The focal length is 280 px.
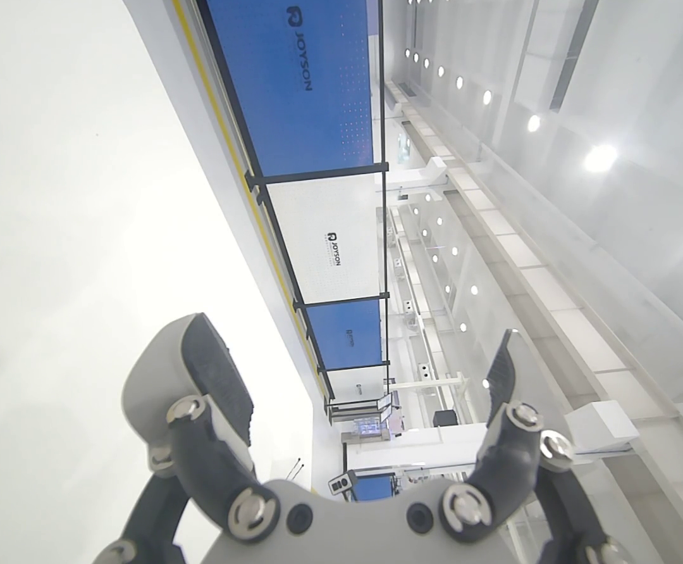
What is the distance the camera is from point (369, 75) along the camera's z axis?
1.316 m

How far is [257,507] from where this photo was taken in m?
0.055

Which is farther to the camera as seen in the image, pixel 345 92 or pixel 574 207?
pixel 574 207

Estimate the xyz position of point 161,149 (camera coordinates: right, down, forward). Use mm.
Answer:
(-179, -131, 303)

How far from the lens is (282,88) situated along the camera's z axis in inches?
53.56

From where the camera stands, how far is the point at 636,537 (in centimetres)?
220.7

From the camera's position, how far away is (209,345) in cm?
9.6

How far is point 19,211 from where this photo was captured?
0.176m

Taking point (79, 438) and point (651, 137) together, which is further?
point (651, 137)

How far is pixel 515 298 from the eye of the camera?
161.80 inches

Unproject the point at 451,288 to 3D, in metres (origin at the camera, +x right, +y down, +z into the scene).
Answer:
(2.228, 0.164, 5.497)

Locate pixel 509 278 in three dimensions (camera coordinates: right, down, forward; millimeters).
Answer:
(2646, -42, 4283)

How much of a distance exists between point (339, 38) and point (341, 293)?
148.8 centimetres

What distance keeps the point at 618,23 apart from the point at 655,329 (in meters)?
2.850

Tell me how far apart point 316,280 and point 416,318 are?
355.8 centimetres

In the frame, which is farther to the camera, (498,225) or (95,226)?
(498,225)

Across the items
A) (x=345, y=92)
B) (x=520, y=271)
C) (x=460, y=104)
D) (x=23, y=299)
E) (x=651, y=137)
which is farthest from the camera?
(x=460, y=104)

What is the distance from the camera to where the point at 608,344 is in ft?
9.616

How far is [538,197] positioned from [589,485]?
3420 mm

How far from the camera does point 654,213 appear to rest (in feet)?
8.196

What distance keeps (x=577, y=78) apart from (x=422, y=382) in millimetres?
4204

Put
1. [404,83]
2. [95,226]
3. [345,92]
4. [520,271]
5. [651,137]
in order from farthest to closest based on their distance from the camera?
[404,83] → [520,271] → [651,137] → [345,92] → [95,226]

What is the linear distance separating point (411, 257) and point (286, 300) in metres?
4.155
